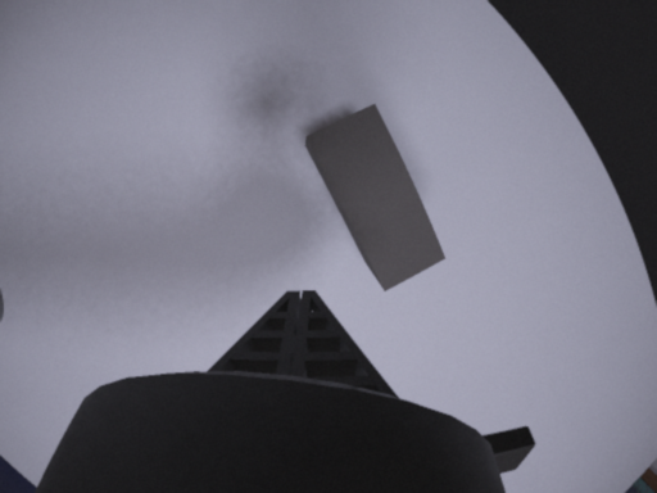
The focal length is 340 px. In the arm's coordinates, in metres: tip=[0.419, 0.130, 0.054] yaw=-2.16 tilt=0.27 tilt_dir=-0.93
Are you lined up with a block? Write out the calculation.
Block: pixel (375, 197)
Going straight down, the gripper lands at: (301, 228)
Offset right in the image ~ 0.043 m
Offset up in the image ~ 0.028 m
Image right, in the arm's axes = (cos(yaw), sin(yaw)) = (cos(-2.16), sin(-2.16)) = (-0.556, -0.831)
Image up, in the arm's axes = (-sin(yaw), cos(yaw)) = (0.831, -0.556)
Move = offset right * image right + offset up * image up = 0.043 * (-0.556, -0.831) + 0.028 * (0.831, -0.556) = (-0.001, -0.051) m
Goal = tip + move = (0.419, 0.130) + (-0.001, -0.051) = (0.418, 0.079) m
Length of the move = sqrt((-0.001)**2 + (-0.051)**2) = 0.051 m
Lined up (within 0.02 m)? 0.051 >= 0.02, so no
